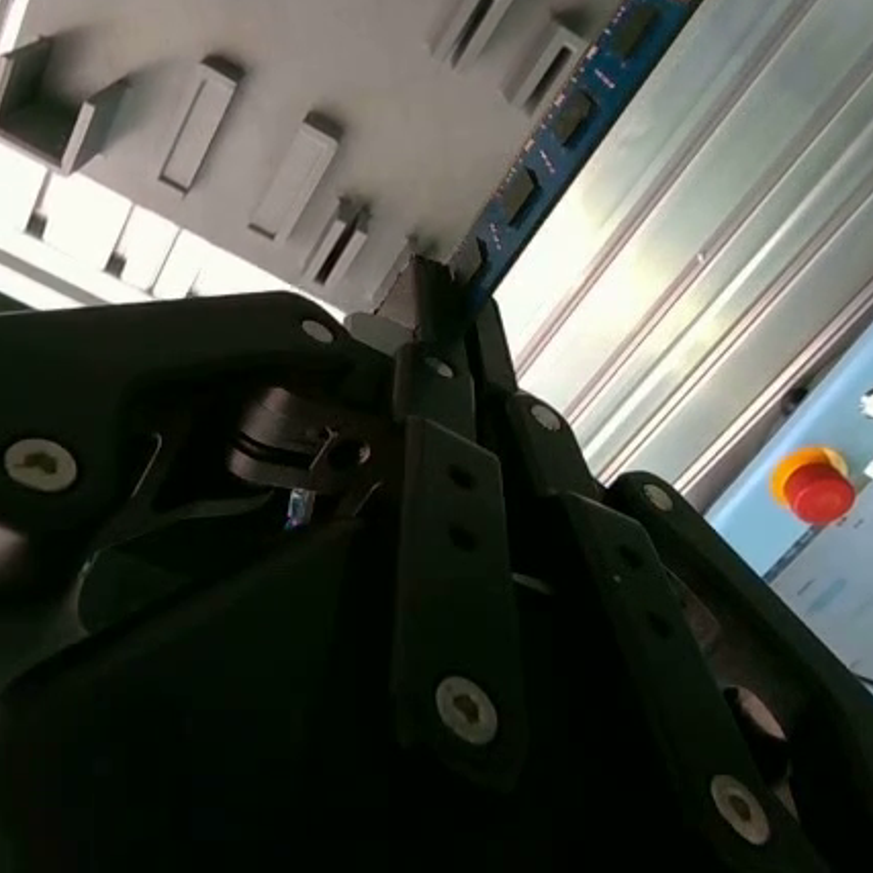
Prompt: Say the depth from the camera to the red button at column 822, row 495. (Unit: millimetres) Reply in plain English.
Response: The z-distance from the camera to the red button at column 822, row 495 is 375 mm.

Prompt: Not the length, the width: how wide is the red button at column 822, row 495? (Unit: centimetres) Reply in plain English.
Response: The red button at column 822, row 495 measures 2.9 cm across.

